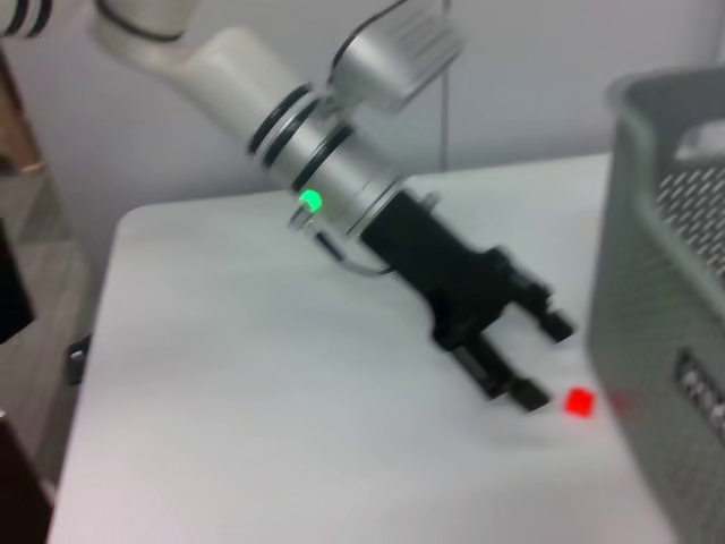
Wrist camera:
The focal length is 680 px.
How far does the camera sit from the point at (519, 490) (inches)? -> 15.4
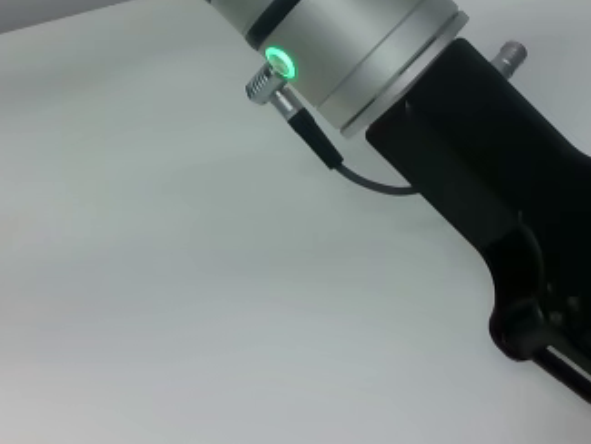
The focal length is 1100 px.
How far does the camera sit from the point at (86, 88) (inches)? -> 22.7
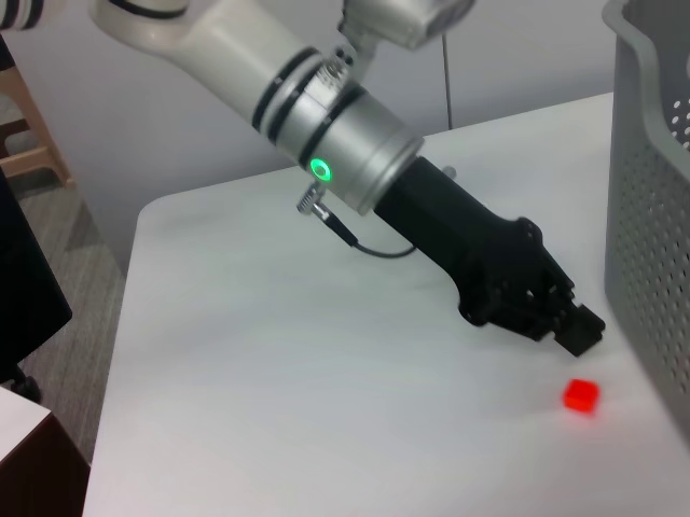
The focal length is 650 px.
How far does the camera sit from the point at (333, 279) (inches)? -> 19.7
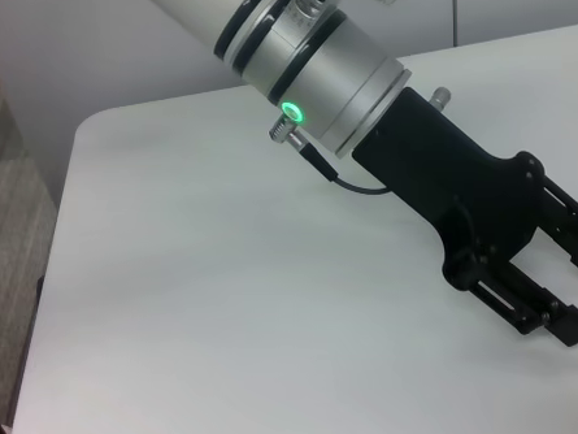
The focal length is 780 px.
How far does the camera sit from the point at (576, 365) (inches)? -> 15.3
